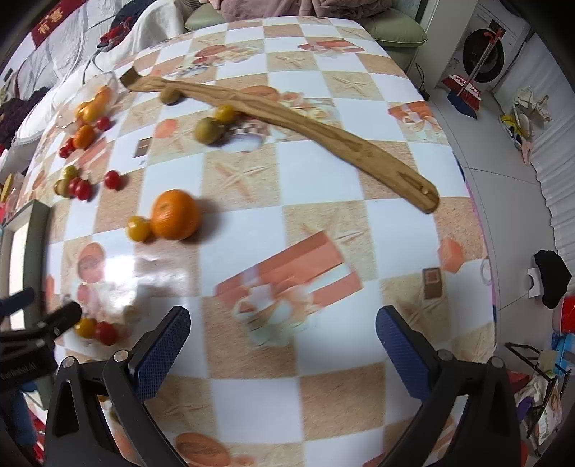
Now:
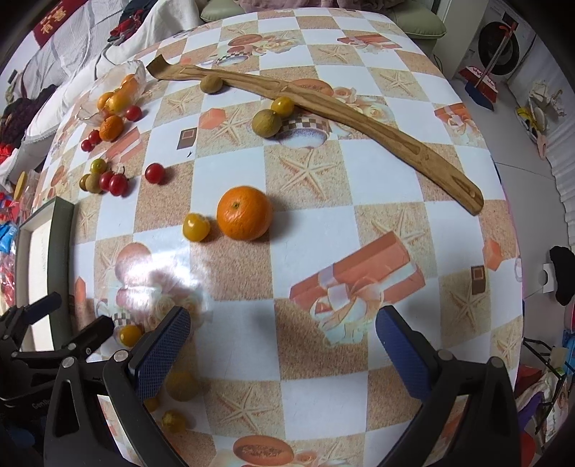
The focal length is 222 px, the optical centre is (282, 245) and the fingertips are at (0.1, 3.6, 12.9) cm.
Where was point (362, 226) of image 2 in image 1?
[290, 226]
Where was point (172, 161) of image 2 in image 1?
[128, 168]
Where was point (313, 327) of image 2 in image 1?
[238, 326]
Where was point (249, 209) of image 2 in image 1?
[174, 210]
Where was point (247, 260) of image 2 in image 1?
[178, 259]
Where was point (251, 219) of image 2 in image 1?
[176, 220]
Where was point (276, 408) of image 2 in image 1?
[208, 406]
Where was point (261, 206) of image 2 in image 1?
[185, 208]
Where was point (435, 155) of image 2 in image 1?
[380, 151]
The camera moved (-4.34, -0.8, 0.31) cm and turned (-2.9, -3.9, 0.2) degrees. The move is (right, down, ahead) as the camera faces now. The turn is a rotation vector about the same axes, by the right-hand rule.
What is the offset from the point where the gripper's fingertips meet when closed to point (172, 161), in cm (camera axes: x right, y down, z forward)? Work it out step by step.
Match in image 1: (128, 168)
Lens distortion: too large to triangulate
Estimated depth ≈ 18.8 cm
Right of the camera ≈ -10.8 cm
Down from the camera ≈ -8.3 cm
From the fingertips = (right, down, depth) − fingertips = (-10.8, -8.3, 18.8) − (0.1, 3.6, 12.9) = (-10.9, -11.9, 5.9) cm
Between the fingers? no
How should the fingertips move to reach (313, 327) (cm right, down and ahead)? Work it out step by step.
Match in image 1: (238, 326)
Lens distortion: too large to triangulate
Estimated depth ≈ 14.9 cm
Right of the camera ≈ 2.3 cm
Down from the camera ≈ 5.8 cm
From the fingertips = (right, down, depth) − fingertips = (2.3, 5.8, 14.9) − (0.1, 3.6, 12.9) = (2.2, 2.2, 2.0) cm
Between the fingers? no
